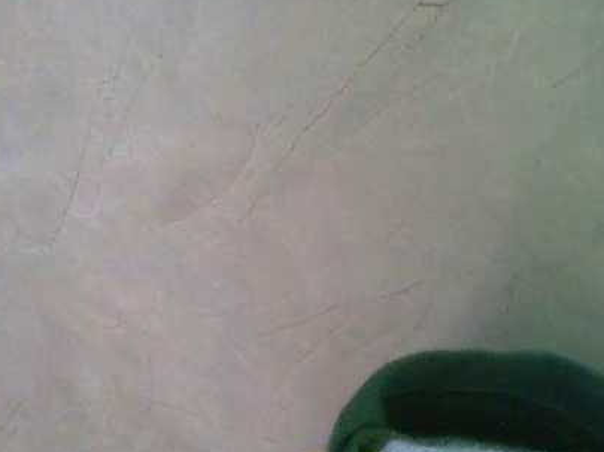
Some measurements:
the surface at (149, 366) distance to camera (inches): 8.5
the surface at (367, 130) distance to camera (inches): 5.6
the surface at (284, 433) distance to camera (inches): 7.5
